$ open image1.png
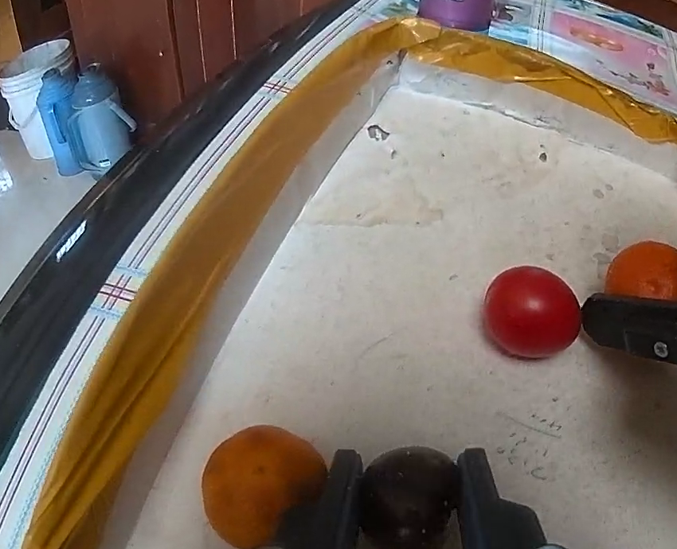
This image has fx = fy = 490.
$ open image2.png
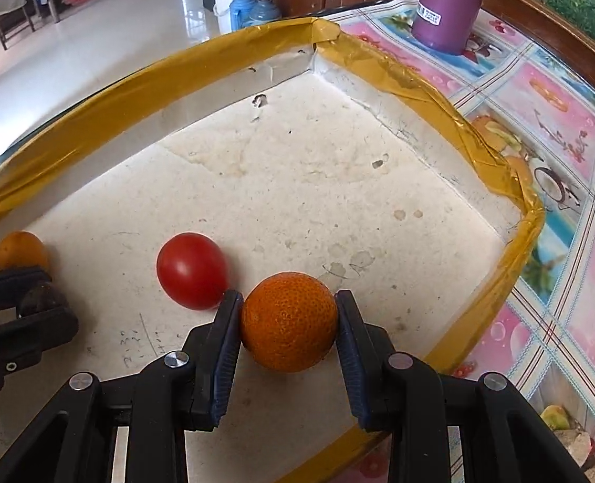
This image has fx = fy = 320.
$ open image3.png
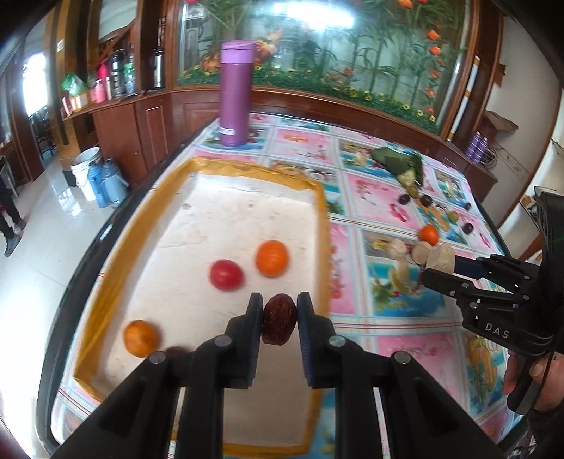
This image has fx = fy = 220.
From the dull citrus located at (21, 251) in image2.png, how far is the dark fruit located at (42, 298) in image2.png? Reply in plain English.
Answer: Straight-line distance, the dull citrus located at (21, 251) in image2.png to the dark fruit located at (42, 298) in image2.png: 0.034 meters.
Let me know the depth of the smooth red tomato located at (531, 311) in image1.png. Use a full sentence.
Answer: The smooth red tomato located at (531, 311) in image1.png is at a depth of 0.140 meters.
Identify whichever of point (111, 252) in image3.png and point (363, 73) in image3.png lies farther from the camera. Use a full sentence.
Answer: Of point (111, 252) in image3.png and point (363, 73) in image3.png, the more distant from the viewpoint is point (363, 73) in image3.png.
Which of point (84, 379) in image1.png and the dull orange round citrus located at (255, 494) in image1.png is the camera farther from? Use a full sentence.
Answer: Of the pair point (84, 379) in image1.png and the dull orange round citrus located at (255, 494) in image1.png, the one farther out is point (84, 379) in image1.png.
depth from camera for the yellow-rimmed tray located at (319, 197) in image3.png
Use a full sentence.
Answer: The yellow-rimmed tray located at (319, 197) in image3.png sits 0.260 meters from the camera.
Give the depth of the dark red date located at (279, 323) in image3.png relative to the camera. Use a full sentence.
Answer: The dark red date located at (279, 323) in image3.png sits 0.109 meters from the camera.
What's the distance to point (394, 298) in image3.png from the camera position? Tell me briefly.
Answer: Point (394, 298) in image3.png is at a depth of 0.219 meters.
